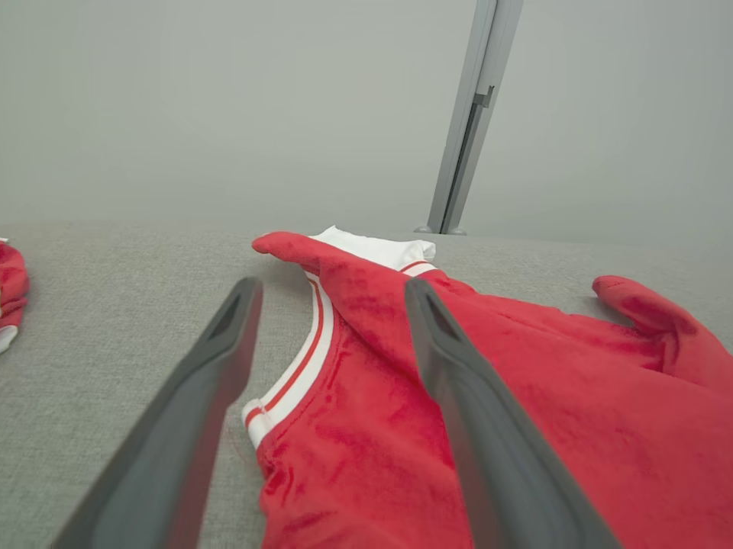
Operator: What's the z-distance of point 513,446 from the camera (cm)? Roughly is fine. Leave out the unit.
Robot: 6
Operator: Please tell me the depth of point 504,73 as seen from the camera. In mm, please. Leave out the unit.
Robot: 603
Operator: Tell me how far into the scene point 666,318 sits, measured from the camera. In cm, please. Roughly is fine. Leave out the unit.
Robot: 26
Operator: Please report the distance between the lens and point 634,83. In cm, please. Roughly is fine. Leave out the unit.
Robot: 63
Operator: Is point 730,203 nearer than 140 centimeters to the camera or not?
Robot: yes
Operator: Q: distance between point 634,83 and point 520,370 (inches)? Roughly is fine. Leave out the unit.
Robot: 26
